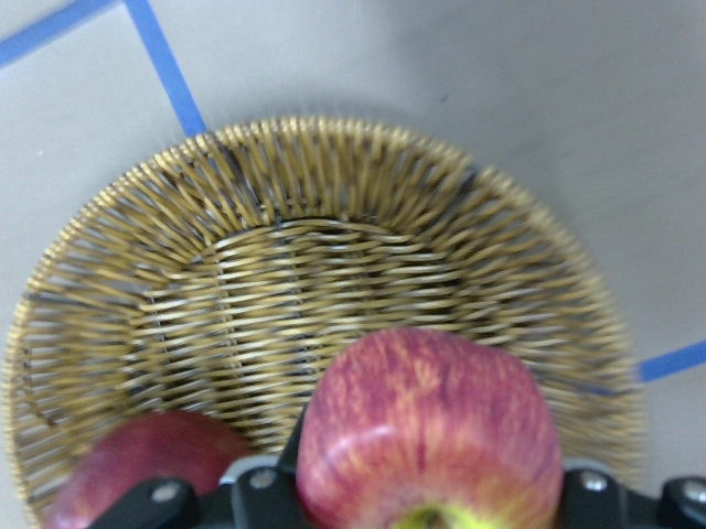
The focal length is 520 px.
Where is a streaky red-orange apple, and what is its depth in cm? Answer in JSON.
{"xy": [430, 432], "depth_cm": 10.8}
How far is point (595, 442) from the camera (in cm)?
21.6
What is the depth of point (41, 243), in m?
0.24
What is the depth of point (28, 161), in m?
0.24
